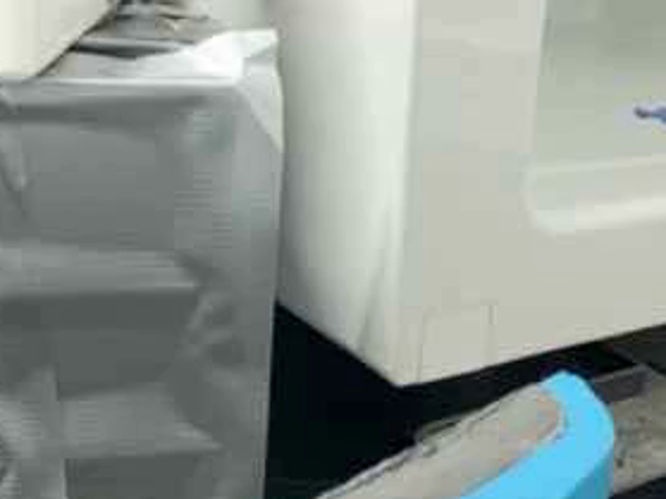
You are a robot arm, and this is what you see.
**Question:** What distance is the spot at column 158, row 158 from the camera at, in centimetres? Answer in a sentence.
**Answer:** Relative to the camera, the spot at column 158, row 158 sits at a depth of 19.8 cm.

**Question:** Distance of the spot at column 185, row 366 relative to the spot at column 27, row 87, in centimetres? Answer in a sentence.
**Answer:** The spot at column 27, row 87 and the spot at column 185, row 366 sit about 6.1 cm from each other.

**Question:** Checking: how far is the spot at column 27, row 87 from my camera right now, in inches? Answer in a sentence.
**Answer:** The spot at column 27, row 87 appears at a camera distance of 7.5 in.

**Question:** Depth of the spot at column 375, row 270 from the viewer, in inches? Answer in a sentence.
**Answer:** Seen from the camera, the spot at column 375, row 270 lies at a depth of 9.0 in.

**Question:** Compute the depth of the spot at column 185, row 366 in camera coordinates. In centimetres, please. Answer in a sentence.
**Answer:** Looking through the camera, the spot at column 185, row 366 is about 21.2 cm away.

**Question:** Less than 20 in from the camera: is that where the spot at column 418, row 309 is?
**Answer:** Yep

